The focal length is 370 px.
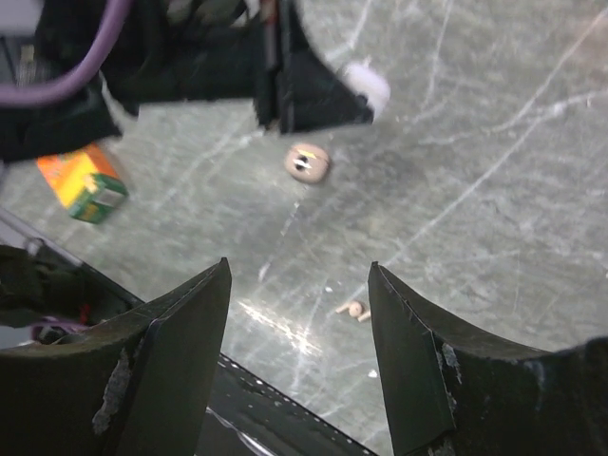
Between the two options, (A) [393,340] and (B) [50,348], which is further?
(A) [393,340]

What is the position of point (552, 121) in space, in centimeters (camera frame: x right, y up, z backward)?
(27.2, 11.8, -41.6)

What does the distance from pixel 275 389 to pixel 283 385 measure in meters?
0.012

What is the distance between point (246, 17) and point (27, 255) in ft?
1.322

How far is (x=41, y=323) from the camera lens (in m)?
0.481

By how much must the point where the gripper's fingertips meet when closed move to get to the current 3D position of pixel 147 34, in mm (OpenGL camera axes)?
(-99, 140, -87)

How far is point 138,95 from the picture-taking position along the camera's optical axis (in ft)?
0.887

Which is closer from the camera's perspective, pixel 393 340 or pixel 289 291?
pixel 393 340

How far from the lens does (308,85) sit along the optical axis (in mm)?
286

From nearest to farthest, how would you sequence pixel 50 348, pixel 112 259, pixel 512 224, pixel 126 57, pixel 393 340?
pixel 50 348 → pixel 393 340 → pixel 126 57 → pixel 512 224 → pixel 112 259

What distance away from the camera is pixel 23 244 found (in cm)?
59.1

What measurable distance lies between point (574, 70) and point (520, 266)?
23.3cm

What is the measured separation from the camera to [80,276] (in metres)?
0.537

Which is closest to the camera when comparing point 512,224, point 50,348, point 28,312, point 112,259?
point 50,348

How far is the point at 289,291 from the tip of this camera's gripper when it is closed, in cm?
31.9

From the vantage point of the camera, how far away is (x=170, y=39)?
25.5cm

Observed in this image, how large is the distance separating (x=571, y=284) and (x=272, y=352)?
1.106 ft

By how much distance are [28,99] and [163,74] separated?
8.4 cm

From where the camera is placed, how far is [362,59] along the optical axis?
49.4 cm

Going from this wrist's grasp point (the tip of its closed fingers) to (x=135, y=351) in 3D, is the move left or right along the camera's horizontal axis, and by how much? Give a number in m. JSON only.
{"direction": "left", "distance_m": 0.029}

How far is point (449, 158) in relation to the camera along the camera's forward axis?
1.440 feet

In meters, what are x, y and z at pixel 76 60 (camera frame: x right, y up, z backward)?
(-0.151, 0.107, -0.238)

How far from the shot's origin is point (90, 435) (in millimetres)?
62

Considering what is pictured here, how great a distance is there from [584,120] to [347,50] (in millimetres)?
296

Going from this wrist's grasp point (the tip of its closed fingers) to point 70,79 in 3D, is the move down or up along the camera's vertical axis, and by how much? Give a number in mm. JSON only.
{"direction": "up", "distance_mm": 107}

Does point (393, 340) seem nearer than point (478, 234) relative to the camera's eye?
Yes

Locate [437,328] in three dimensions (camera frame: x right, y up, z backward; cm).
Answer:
(2.8, -2.3, -8.2)
